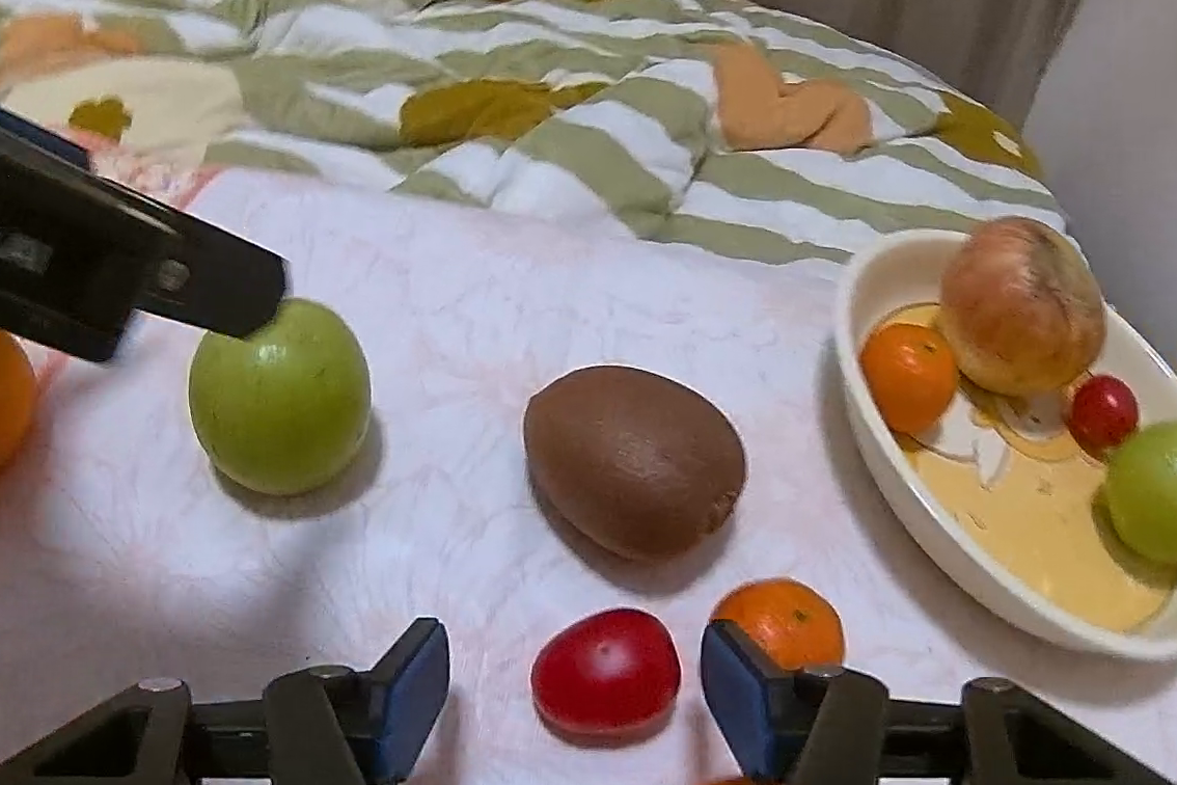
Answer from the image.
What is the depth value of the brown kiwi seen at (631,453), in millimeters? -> ~195 millimeters
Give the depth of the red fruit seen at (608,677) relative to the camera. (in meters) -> ~0.173 meters
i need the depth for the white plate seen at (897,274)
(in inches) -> ~11.4 inches
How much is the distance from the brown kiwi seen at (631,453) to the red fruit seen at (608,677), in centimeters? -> ~5.6 centimeters
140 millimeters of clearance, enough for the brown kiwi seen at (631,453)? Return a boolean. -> True
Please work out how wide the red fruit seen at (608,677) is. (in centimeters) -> ~3.5 centimeters
